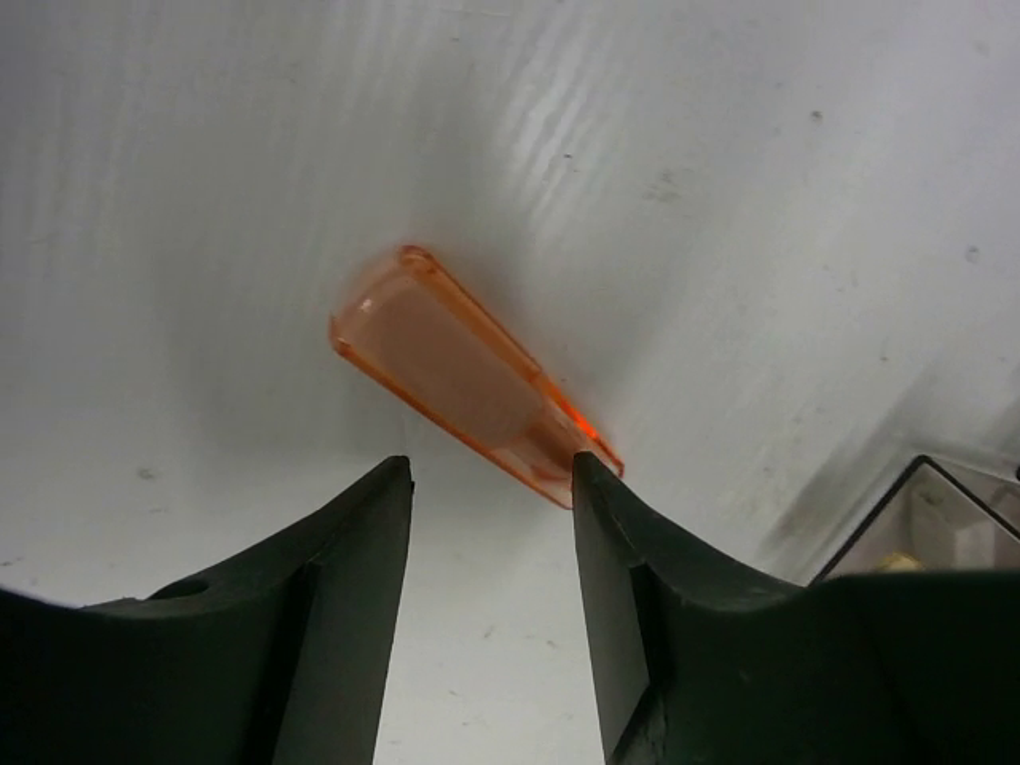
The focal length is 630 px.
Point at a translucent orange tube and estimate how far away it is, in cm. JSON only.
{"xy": [411, 327], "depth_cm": 12.6}
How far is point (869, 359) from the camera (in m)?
0.169
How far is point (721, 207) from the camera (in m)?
0.138
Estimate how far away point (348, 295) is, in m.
0.132
